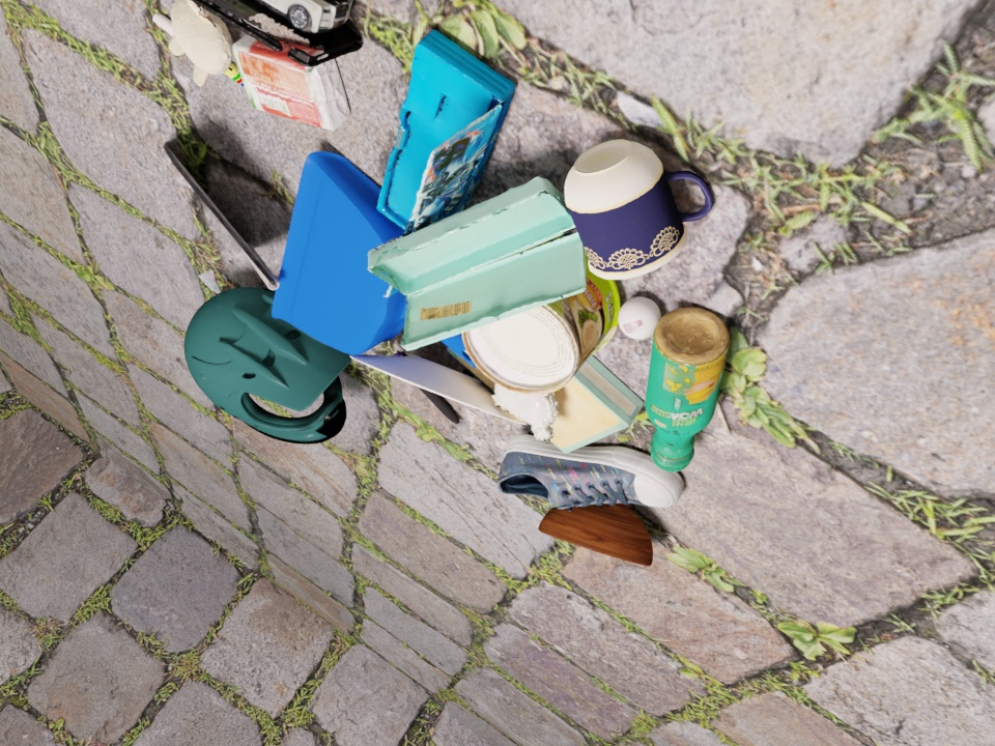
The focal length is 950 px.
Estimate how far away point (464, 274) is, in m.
0.796
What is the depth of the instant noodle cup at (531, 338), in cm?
91.5
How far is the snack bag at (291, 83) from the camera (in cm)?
95.1
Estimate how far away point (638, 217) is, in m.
0.724
